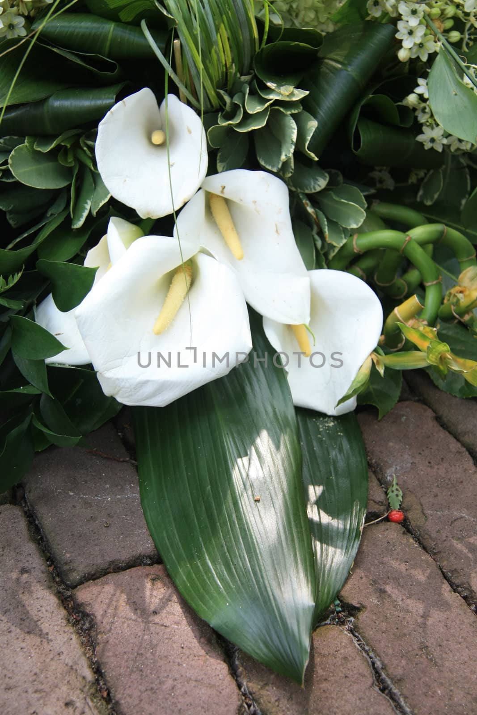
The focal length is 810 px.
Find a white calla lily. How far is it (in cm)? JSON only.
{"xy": [176, 342], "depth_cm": 51.0}
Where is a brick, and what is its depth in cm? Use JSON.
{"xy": [89, 507], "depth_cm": 52.3}
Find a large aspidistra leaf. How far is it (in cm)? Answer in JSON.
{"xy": [233, 509], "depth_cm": 49.6}
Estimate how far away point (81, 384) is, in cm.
54.5
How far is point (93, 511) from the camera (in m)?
0.52
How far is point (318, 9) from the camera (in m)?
0.57
